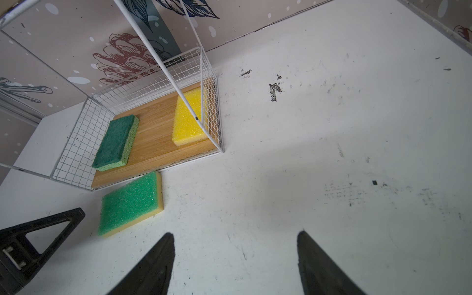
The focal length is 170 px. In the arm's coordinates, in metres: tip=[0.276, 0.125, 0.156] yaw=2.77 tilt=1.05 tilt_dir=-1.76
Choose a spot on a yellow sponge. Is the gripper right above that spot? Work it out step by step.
Yellow sponge: at (187, 132)
Where the gripper would land: (267, 247)
Gap right in the picture ≈ -0.125 m
Gap up in the picture ≈ 0.174 m
Picture right, in the arm's axes = (cos(yaw), sin(yaw)) = (cos(2.77), sin(2.77)) = (-0.932, 0.363)
Picture up, in the arm's axes = (-sin(yaw), cos(yaw)) = (-0.363, -0.932)
Move = gap right × picture right + gap up × picture up = -0.125 × (-0.932, 0.363) + 0.174 × (-0.363, -0.932) = (0.053, -0.208) m
Goal = tip + move = (0.276, 0.125) + (0.053, -0.208) = (0.329, -0.083) m
Length of the move = √(0.053² + (-0.208)²) = 0.215 m
Lined up (within 0.02 m)? 0.215 ≥ 0.02, so no
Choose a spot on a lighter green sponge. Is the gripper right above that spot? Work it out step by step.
Lighter green sponge: at (135, 202)
Where the gripper would land: (267, 247)
Gap right in the picture ≈ -0.220 m
Gap up in the picture ≈ 0.067 m
Picture right, in the arm's axes = (cos(yaw), sin(yaw)) = (cos(2.77), sin(2.77)) = (-0.932, 0.363)
Picture up, in the arm's axes = (-sin(yaw), cos(yaw)) = (-0.363, -0.932)
Move = gap right × picture right + gap up × picture up = -0.220 × (-0.932, 0.363) + 0.067 × (-0.363, -0.932) = (0.181, -0.142) m
Goal = tip + move = (0.276, 0.125) + (0.181, -0.142) = (0.457, -0.017) m
Length of the move = √(0.181² + (-0.142)²) = 0.230 m
Lined up (within 0.02 m)? 0.230 ≥ 0.02, so no
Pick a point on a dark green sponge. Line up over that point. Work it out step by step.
Dark green sponge: at (112, 156)
Where the gripper would land: (267, 247)
Gap right in the picture ≈ -0.295 m
Gap up in the picture ≈ 0.154 m
Picture right, in the arm's axes = (cos(yaw), sin(yaw)) = (cos(2.77), sin(2.77)) = (-0.932, 0.363)
Picture up, in the arm's axes = (-sin(yaw), cos(yaw)) = (-0.363, -0.932)
Move = gap right × picture right + gap up × picture up = -0.295 × (-0.932, 0.363) + 0.154 × (-0.363, -0.932) = (0.219, -0.251) m
Goal = tip + move = (0.276, 0.125) + (0.219, -0.251) = (0.495, -0.126) m
Length of the move = √(0.219² + (-0.251)²) = 0.333 m
Lined up before the move (within 0.02 m)? 0.333 ≥ 0.02, so no
